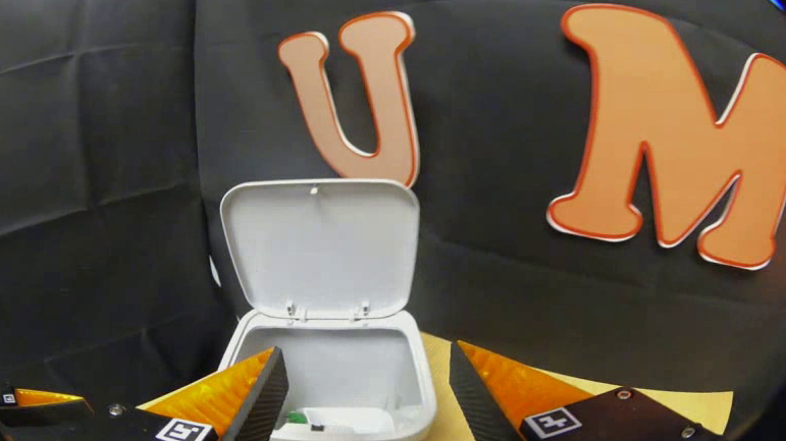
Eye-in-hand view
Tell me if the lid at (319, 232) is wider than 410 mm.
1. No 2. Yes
1.
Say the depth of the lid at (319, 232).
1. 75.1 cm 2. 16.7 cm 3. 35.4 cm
3.
